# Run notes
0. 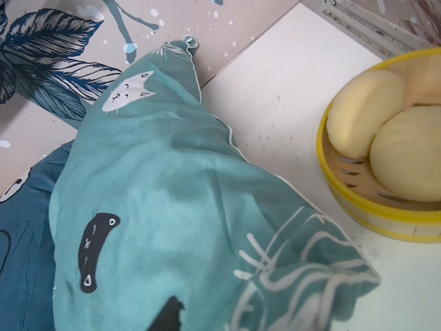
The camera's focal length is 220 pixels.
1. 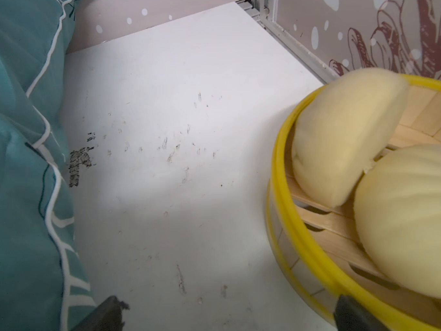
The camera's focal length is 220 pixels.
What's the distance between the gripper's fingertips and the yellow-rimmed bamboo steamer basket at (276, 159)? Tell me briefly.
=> About 3.2 inches straight-line.
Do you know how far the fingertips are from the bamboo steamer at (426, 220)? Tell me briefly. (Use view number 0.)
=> roughly 6.4 inches
